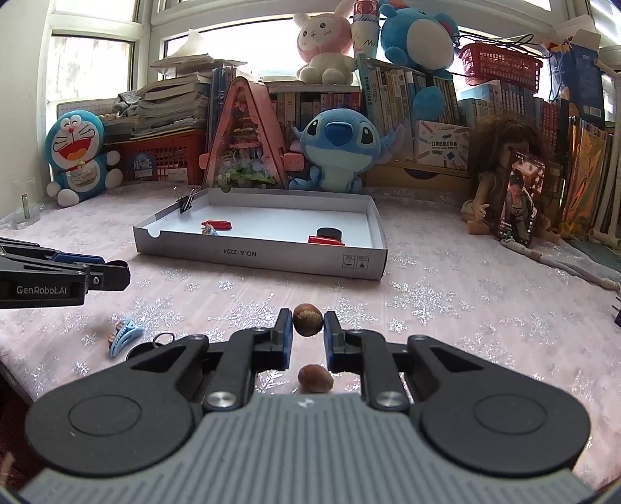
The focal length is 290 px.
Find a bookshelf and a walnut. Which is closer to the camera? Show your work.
Bookshelf: pixel (392, 101), depth ~ 59.0 cm
Walnut: pixel (307, 319), depth ~ 12.4 cm
Compare the depths: 12.4 < 59.0
Answer: walnut
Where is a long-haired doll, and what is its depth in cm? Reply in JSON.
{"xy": [501, 182], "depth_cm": 44.4}
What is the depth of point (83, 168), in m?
0.555
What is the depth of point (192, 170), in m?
0.646
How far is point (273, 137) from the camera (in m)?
0.538
